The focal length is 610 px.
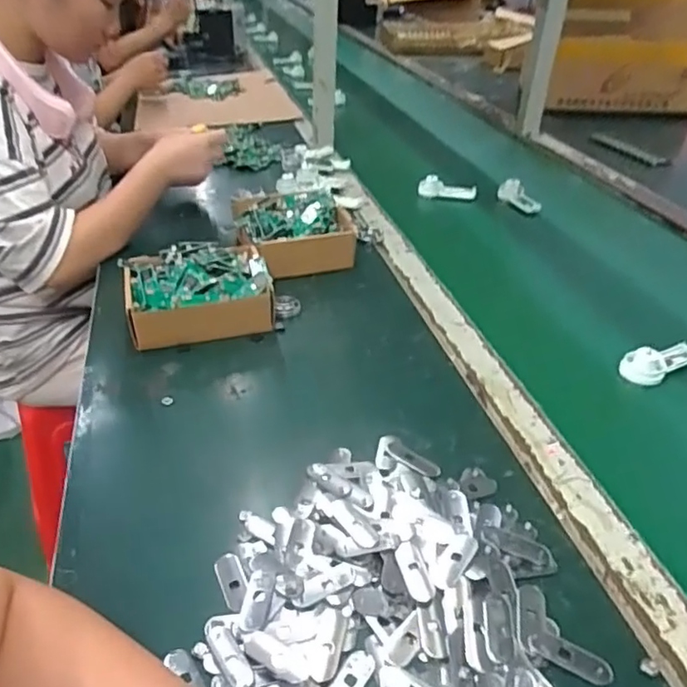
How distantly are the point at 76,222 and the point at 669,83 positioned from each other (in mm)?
1226

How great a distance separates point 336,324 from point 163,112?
1.011m

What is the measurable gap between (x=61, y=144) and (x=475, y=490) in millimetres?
738

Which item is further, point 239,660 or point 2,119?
point 2,119

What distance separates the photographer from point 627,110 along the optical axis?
4.650 ft

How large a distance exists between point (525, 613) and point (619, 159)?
1.062m

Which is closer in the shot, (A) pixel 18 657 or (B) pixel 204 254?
(A) pixel 18 657

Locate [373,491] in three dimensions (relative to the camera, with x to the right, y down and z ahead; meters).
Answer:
(0.024, 0.123, 0.501)

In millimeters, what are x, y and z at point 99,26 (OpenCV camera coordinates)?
(-320, -407, 809)

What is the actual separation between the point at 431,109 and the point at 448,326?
1039 millimetres

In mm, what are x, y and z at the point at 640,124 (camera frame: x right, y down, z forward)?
(603, -444, 1415)

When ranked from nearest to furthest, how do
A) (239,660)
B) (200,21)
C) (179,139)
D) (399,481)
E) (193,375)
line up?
(239,660) < (399,481) < (193,375) < (179,139) < (200,21)

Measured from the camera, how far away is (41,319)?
921mm

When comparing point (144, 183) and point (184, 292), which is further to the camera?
point (144, 183)

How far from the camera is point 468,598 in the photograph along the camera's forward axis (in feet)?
1.379

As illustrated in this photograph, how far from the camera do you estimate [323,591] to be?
1.382ft

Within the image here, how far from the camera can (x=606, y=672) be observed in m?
0.391

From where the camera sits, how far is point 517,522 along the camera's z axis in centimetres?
49.2

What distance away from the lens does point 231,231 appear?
836 millimetres

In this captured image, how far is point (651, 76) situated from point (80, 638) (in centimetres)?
149.6

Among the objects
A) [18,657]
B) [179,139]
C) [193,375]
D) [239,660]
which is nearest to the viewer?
[18,657]

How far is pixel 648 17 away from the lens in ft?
4.405

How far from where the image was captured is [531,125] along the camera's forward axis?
51.75 inches
